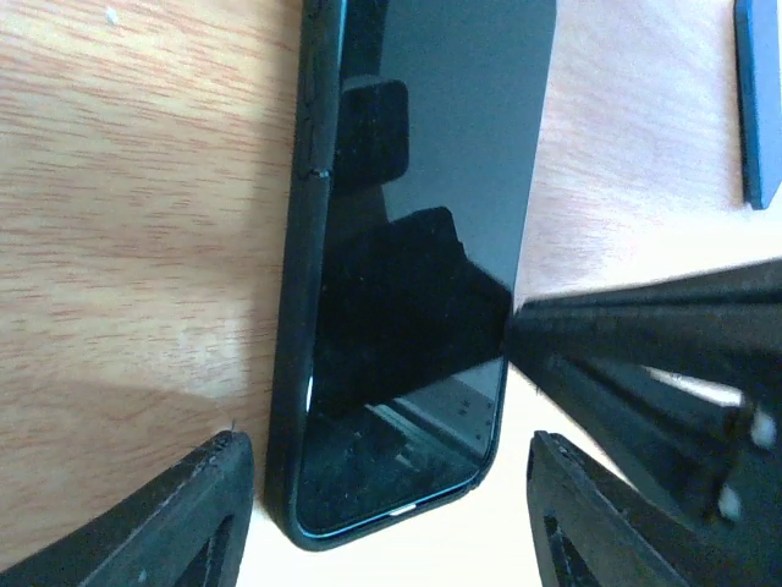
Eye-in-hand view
Operator: how far up or down should you move the gripper, in its own frame, to line up on the dark phone at [416, 245] (millimeters)? Reply in plain English.
Robot: 31 mm up.
Operator: Would a 20 mm advance of the TCP along its approach vector fall short of the dark phone at [416, 245]?
Robot: yes
Operator: I need to line up with the dark phone at [416, 245]. How far sideways (millimeters)? Reply in plain English.
Robot: For the dark phone at [416, 245]: 6 mm to the right.
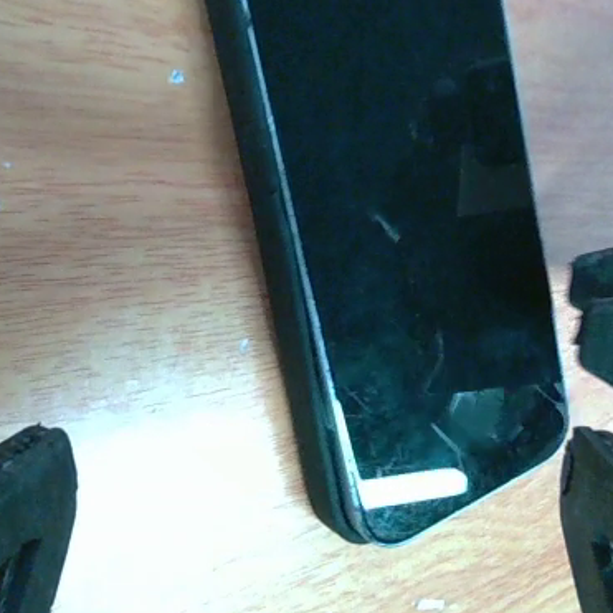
Operator: how far up or down should you move the gripper, in its own frame, to line up on the black phone case at [223, 43] (millimeters)? Reply in plain English.
Robot: 49 mm up.
Operator: Would a 160 mm advance of the TCP along its approach vector fall short of the black phone case at [223, 43]?
Robot: no
Operator: I need to line up with the black phone case at [223, 43]. How far sideways (millimeters)? Reply in plain English.
Robot: For the black phone case at [223, 43]: 21 mm to the left.
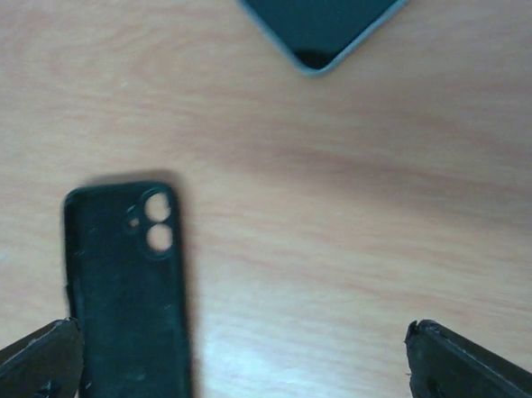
Operator: Would a 200 mm advance of the TCP along its approach vector fall short of the black phone case at [127, 307]?
Robot: no
Operator: I need to line up with the black phone case at [127, 307]. How far sideways (millimeters)? Reply in plain English.
Robot: For the black phone case at [127, 307]: 70 mm to the left.
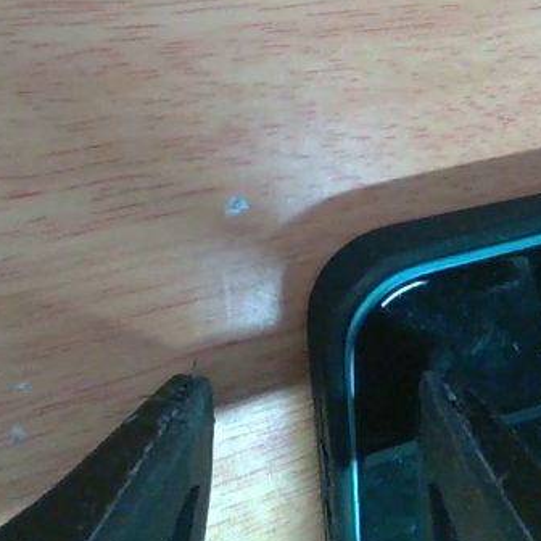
Operator: I need to line up with the black case at [477, 224]. How far sideways (millimeters)? Reply in plain English.
Robot: For the black case at [477, 224]: 26 mm to the right.
